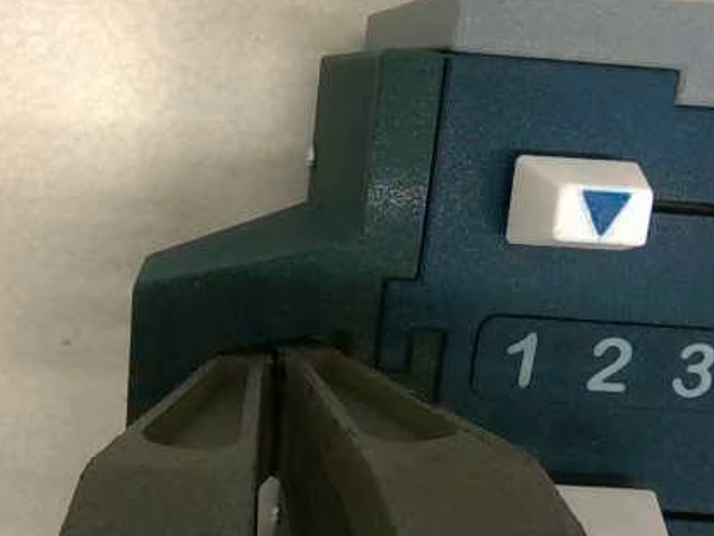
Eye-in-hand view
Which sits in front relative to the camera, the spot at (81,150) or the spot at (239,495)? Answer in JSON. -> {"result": "spot at (239,495)"}
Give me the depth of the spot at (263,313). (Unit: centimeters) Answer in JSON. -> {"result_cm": 12.7}
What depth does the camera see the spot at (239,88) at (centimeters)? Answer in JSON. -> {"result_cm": 19.2}
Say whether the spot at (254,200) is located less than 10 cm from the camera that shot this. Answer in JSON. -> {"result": false}
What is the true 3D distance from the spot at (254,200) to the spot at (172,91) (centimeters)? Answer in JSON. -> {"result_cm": 3.6}
